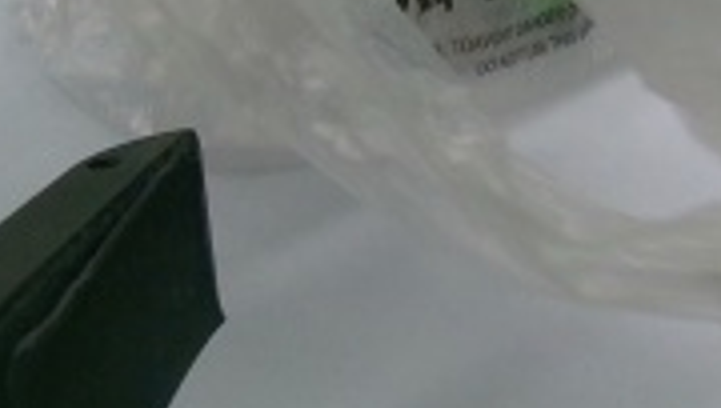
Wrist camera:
[request] Now find how far the surface at column 558, row 154 is from the surface at column 354, row 406. Tell me briefly.
[reply] Just about 7.1 centimetres.
[request] Is distance camera to the surface at column 482, row 342 smaller than 30 centimetres? True or false?
[reply] True.
[request] Find the depth of the surface at column 234, row 206. Answer in a sentence.
[reply] The surface at column 234, row 206 sits about 18.7 centimetres away.
